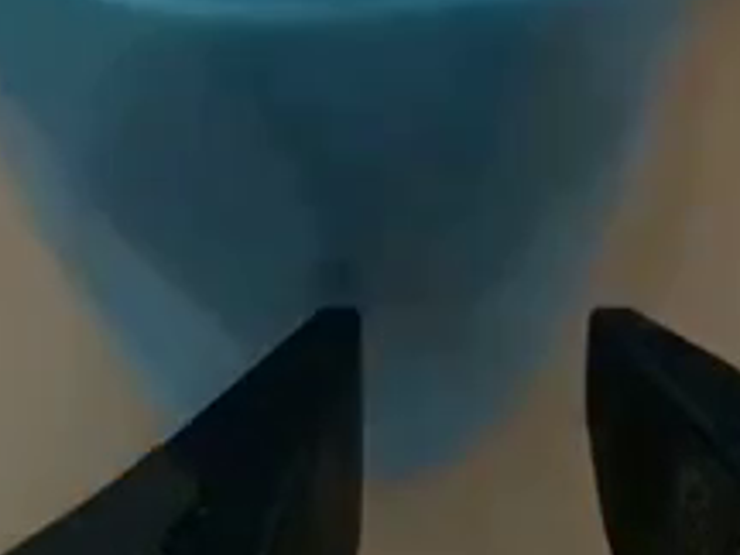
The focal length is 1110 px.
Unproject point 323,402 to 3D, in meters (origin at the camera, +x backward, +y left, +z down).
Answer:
(-0.085, 0.003, 0.009)

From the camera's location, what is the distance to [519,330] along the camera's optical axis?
14.2 centimetres

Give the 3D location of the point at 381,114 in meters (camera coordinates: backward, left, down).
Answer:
(-0.101, -0.001, -0.015)

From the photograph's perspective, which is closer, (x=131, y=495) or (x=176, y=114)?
(x=131, y=495)

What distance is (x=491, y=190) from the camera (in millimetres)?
114

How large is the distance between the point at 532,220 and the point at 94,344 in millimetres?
78

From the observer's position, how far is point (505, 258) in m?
0.13

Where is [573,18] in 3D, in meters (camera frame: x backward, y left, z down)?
(-0.096, -0.018, -0.023)

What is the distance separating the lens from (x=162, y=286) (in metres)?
0.13

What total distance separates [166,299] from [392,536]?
4.5 centimetres

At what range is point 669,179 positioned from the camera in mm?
185

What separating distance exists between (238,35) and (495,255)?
0.04m

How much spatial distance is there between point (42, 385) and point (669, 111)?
114 mm

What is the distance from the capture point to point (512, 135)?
0.351 feet

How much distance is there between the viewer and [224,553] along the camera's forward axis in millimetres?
63

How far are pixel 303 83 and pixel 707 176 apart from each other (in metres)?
0.11

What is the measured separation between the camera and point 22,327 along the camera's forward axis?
0.17 m

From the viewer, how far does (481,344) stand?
0.458ft

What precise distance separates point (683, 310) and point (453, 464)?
44 mm
